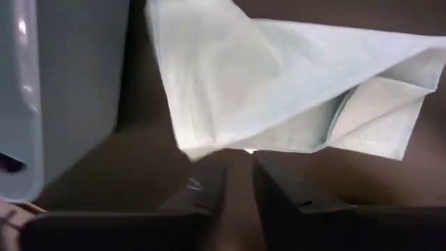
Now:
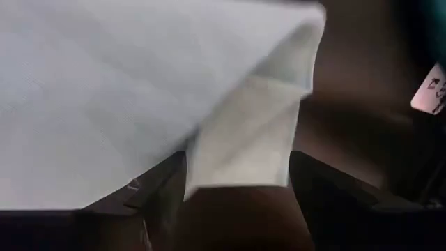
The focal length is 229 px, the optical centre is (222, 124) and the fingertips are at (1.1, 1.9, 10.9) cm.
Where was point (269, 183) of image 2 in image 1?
[386, 156]
